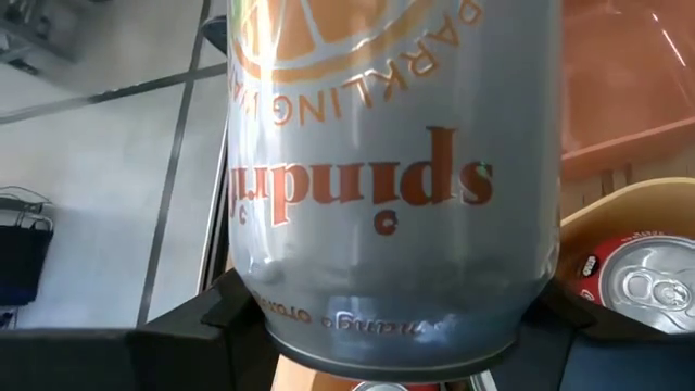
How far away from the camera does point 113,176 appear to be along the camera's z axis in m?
2.084

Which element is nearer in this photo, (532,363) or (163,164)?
(532,363)

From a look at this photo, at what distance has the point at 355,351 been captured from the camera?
60 mm

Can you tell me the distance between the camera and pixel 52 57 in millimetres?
2799

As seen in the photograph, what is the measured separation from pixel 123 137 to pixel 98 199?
40.2 cm

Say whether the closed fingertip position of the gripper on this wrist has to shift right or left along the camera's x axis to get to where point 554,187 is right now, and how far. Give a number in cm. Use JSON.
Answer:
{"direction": "right", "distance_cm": 2.7}

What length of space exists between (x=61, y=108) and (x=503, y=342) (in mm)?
3378

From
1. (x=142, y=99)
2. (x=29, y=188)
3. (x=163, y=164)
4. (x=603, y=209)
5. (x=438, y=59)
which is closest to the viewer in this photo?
(x=438, y=59)

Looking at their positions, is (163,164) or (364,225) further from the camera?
(163,164)

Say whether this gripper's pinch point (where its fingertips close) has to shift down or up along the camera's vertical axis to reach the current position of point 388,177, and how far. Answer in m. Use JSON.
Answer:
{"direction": "up", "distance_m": 0.022}

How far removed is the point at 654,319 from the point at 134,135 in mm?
2453

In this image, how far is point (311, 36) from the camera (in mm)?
54

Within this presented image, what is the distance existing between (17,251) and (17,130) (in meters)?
1.264

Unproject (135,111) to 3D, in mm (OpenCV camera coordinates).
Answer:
(-1325, -538, 2154)

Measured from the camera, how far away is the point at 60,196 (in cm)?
228.0

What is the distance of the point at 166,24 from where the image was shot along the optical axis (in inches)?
88.24

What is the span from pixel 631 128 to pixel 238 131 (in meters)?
0.338

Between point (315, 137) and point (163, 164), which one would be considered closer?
point (315, 137)

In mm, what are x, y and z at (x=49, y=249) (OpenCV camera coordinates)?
(-1899, 321, 2199)

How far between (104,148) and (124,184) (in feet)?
1.230

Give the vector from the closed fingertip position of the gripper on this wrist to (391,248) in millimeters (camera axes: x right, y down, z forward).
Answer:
(-4, -11, -55)

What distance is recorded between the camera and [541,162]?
0.060 metres

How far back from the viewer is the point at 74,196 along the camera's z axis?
7.262ft

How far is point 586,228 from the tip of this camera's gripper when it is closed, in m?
0.149

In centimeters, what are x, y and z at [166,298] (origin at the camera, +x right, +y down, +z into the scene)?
(-87.1, 47.4, 166.2)

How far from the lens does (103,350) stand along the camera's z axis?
1.36 inches

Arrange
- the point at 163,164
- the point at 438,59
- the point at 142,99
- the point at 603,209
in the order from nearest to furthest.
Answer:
the point at 438,59
the point at 603,209
the point at 163,164
the point at 142,99
